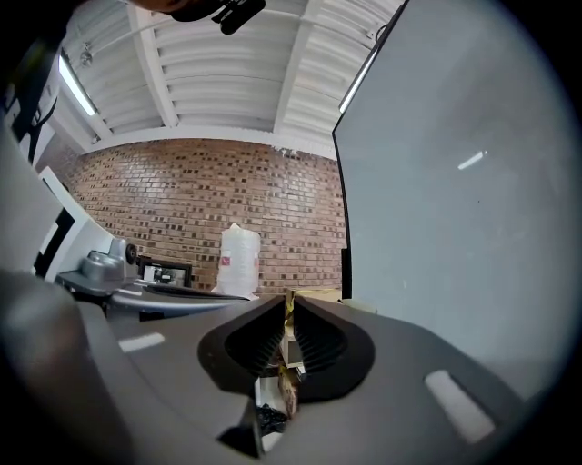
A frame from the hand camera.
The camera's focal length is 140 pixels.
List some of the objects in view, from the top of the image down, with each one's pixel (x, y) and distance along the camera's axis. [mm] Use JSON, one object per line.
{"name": "white plastic wrapped roll", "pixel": [240, 248], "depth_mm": 840}
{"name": "black metal frame", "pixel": [346, 257], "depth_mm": 446}

